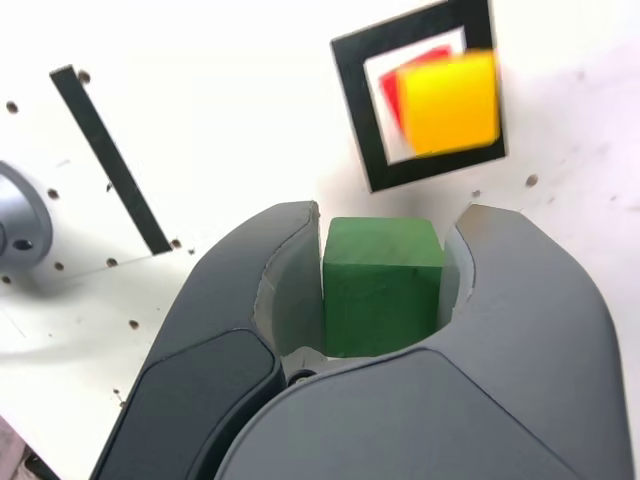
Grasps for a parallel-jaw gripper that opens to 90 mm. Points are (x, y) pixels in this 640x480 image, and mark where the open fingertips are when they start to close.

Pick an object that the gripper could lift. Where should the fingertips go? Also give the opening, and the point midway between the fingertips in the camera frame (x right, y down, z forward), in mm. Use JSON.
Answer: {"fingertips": [[376, 112], [500, 86]], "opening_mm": 65, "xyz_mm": [64, -75, 208]}

